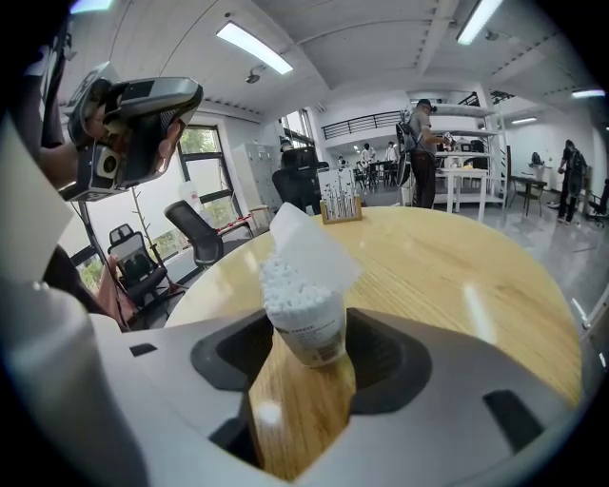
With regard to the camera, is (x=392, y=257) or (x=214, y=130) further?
(x=214, y=130)

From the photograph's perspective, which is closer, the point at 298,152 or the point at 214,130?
the point at 298,152

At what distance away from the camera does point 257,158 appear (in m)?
2.62

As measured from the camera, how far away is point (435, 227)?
9.10 inches

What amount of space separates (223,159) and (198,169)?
613 mm

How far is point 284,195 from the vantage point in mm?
1247

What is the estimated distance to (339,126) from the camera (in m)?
4.81

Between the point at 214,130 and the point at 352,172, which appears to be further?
the point at 214,130

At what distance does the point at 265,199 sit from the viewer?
286.9 cm

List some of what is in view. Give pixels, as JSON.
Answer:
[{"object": "cotton swab container", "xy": [307, 320]}]

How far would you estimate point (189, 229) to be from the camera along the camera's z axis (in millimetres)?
970

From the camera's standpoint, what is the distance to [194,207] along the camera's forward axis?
5.535 ft

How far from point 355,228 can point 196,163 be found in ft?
10.84

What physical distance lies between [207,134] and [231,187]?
133.2 cm

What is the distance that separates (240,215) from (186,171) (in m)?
1.49

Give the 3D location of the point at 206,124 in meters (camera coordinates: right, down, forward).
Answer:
(-2.147, -2.420, 2.123)

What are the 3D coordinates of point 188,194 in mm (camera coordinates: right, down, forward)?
(-1651, -623, 1593)

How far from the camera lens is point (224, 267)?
27.5 centimetres
